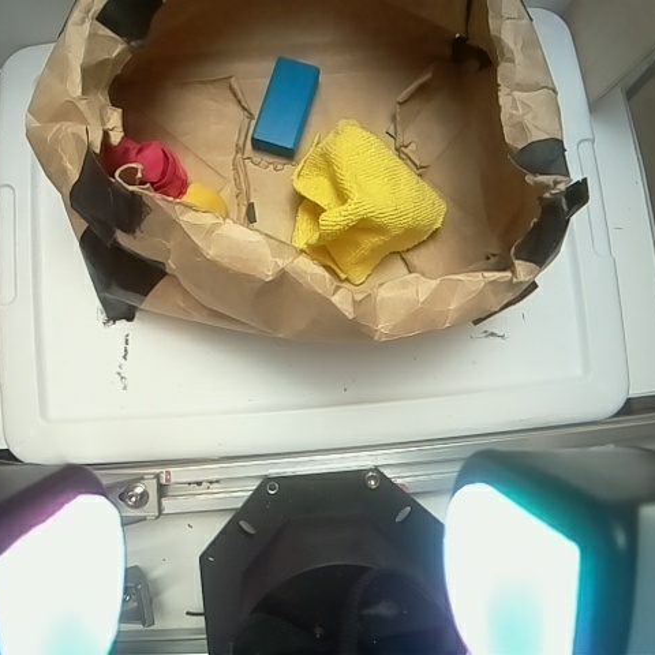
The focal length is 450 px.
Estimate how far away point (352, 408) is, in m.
0.299
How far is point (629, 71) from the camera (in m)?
0.265
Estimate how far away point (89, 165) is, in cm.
19.9
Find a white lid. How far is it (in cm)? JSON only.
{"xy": [306, 382], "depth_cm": 30.1}
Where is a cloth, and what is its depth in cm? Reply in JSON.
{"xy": [365, 201], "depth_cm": 24.2}
